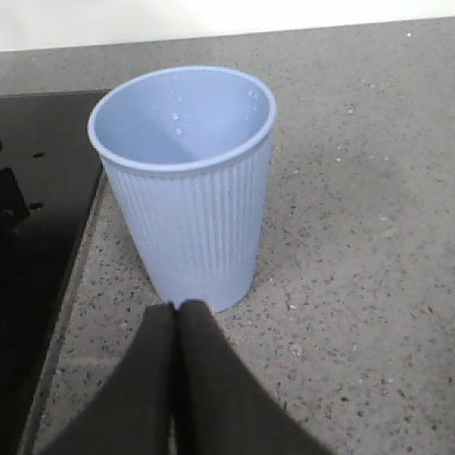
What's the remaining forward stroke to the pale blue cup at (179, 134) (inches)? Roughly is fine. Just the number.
7
